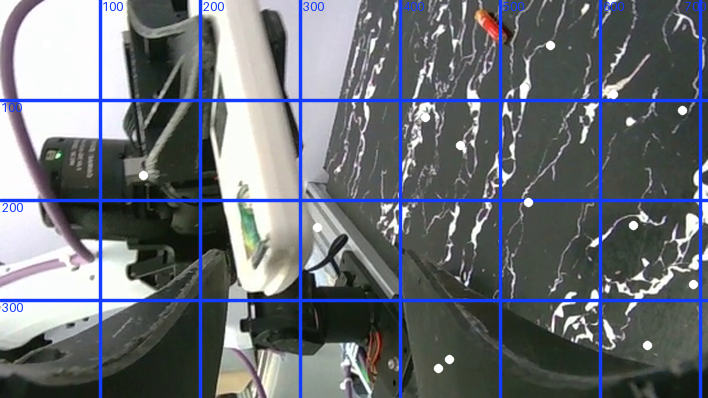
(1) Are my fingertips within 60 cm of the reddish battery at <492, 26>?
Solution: yes
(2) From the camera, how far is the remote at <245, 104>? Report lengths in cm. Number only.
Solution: 14.7
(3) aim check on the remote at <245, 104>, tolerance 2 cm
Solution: no
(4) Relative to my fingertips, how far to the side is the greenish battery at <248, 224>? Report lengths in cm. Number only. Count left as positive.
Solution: +2.1
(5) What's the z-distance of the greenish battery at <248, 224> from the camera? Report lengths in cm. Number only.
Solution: 15.2
